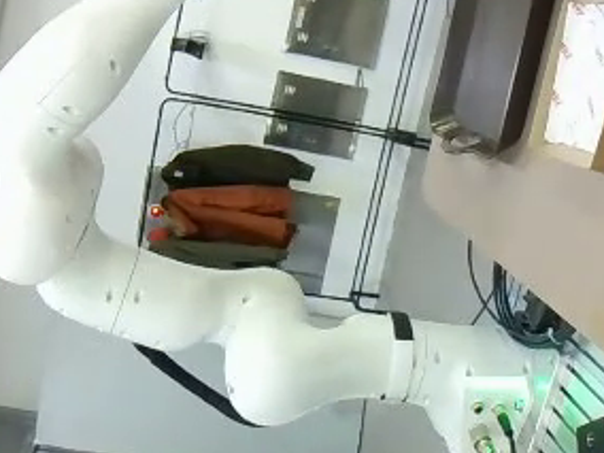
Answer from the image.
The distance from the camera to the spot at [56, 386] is 4624 millimetres.
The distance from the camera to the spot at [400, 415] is 3875 millimetres.
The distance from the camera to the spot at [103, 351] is 4590 millimetres.
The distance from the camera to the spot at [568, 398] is 862 millimetres.
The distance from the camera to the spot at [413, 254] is 4330 millimetres.
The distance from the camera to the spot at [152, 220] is 4384 millimetres.
